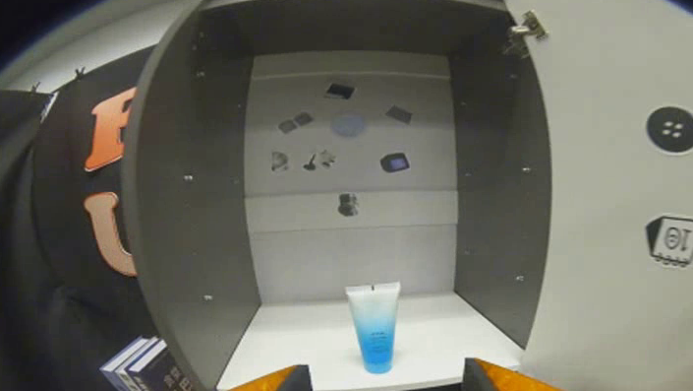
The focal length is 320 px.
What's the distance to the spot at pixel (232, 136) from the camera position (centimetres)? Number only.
48.2
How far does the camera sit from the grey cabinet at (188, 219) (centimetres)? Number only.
31.8
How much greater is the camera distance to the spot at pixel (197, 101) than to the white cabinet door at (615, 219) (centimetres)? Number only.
17.8
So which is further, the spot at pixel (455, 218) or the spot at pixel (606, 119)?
spot at pixel (455, 218)
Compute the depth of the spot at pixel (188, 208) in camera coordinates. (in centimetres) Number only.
32.1
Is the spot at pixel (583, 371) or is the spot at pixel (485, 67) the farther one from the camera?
spot at pixel (485, 67)
